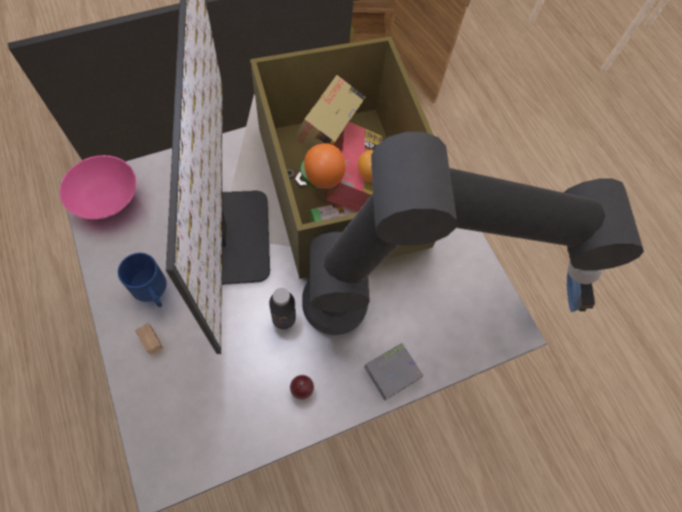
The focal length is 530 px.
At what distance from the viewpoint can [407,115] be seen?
109.4cm

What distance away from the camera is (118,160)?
1.16m

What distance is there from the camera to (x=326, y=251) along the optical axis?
90.7cm

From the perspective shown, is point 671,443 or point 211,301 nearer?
point 211,301

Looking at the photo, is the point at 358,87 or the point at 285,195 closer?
the point at 285,195

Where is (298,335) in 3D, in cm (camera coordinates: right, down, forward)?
(-8.5, 15.8, 105.6)

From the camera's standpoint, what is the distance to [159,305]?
1.02 meters

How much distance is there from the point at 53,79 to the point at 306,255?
81.9cm

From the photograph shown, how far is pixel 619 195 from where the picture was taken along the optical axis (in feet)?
2.65

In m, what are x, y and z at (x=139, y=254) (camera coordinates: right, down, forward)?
(-0.392, -0.003, 1.025)

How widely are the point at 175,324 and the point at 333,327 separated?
0.32m

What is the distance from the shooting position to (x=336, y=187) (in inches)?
40.50

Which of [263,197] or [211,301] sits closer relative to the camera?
[211,301]

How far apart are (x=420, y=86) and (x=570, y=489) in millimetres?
1526

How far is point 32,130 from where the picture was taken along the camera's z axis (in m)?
1.95

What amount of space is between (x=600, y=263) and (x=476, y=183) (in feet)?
0.95

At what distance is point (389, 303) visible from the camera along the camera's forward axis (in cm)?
109.6
